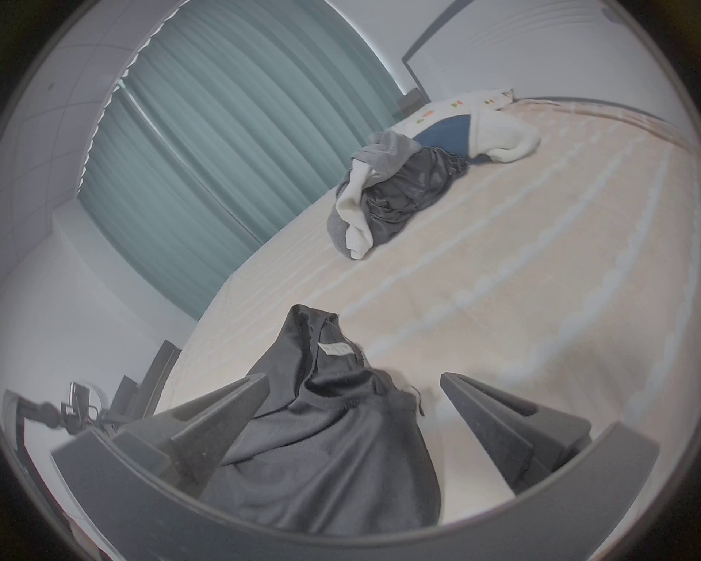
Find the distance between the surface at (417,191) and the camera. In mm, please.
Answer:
293 mm
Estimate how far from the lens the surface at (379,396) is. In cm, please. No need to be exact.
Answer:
14 cm
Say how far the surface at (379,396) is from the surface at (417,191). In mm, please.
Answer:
306 mm
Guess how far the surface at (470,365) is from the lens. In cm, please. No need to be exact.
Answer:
12 cm
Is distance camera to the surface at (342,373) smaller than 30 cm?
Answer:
yes
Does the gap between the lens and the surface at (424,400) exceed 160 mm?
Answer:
no
